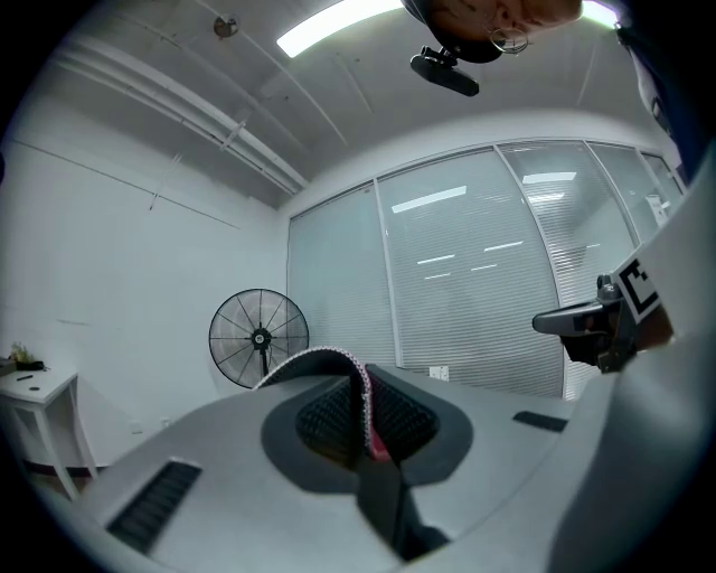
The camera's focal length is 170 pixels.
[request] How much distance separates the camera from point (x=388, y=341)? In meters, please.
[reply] 1.08 m
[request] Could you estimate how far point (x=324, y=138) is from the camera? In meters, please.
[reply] 1.81 m
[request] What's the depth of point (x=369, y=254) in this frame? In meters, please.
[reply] 1.26 m
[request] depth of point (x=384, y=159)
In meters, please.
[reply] 1.34 m
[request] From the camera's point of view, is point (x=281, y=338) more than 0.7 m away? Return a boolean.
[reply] true
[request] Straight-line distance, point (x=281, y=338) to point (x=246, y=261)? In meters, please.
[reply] 0.83 m
